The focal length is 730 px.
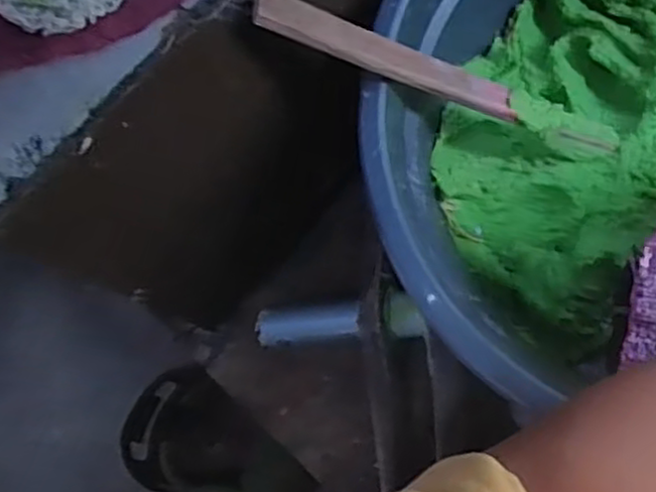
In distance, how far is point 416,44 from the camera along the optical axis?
46.7 centimetres

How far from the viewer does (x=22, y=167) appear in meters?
0.392

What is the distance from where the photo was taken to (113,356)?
139.1 cm

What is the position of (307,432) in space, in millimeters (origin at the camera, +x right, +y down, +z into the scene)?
(-10, 133, 547)

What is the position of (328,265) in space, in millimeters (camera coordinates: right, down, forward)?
(4, 15, 581)

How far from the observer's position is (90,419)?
4.655 feet

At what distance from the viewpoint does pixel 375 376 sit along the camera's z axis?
503 mm

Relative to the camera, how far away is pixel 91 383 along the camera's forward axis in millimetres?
1409

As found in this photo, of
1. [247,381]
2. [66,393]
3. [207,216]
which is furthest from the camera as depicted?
[66,393]

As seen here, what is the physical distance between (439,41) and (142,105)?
0.653 feet

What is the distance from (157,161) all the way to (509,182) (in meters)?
0.221

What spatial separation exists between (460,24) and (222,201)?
20.0 cm

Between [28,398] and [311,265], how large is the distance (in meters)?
0.926

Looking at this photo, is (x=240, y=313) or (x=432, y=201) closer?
(x=432, y=201)

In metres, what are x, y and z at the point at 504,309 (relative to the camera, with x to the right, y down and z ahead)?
(0.128, 0.045, 0.517)

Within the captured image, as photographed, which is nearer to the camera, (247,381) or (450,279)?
(450,279)

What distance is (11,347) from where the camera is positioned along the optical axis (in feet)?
4.285

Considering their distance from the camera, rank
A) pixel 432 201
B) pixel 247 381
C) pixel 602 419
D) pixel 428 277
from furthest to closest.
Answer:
pixel 247 381 → pixel 432 201 → pixel 428 277 → pixel 602 419

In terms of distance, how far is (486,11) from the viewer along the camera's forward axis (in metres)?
0.509

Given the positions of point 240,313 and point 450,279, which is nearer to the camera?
point 450,279

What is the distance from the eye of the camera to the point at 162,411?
3.734 ft

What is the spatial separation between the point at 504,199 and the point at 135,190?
0.229 metres

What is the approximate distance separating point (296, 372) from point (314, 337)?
3.4cm
